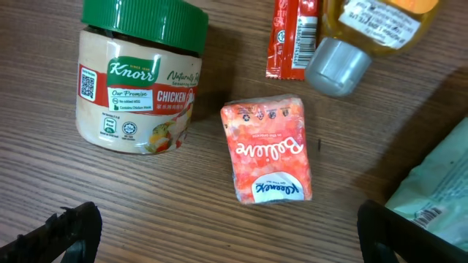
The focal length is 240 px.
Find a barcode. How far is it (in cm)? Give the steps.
Position in the image: (306, 30)
Opposite edges: (302, 67), (308, 17)
Apparent size = √((308 − 302)² + (67 − 17)²) = 50 px
Actual size ≈ 3.2 cm
Depth = focal length × actual size / apparent size = 240 × 3.2 / 50 = 15.4 cm
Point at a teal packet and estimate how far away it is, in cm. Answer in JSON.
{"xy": [428, 200], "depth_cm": 15.8}
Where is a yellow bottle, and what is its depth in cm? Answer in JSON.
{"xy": [374, 28], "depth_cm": 12.1}
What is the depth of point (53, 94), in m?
0.192
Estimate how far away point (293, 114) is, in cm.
14.1
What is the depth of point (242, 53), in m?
0.170
